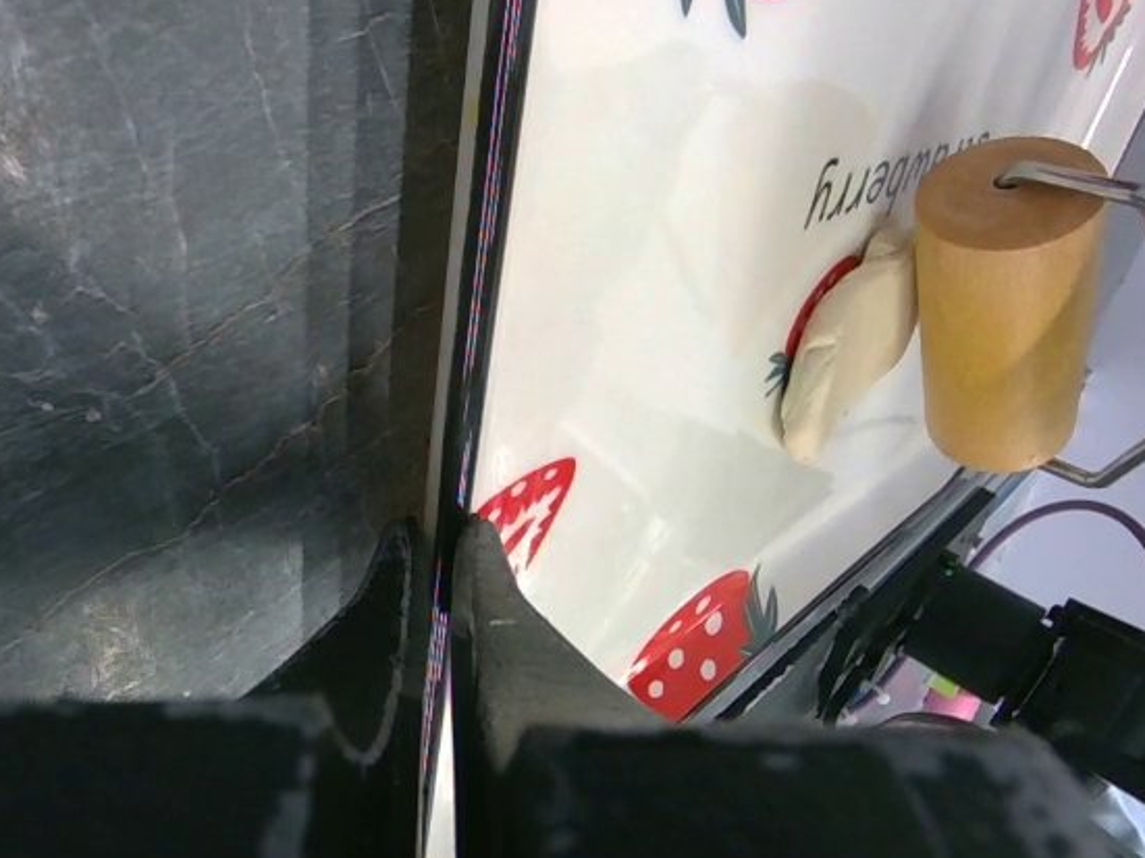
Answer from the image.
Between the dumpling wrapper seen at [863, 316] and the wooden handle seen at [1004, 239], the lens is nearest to the wooden handle.
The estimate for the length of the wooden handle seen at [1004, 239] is 3.5 inches.
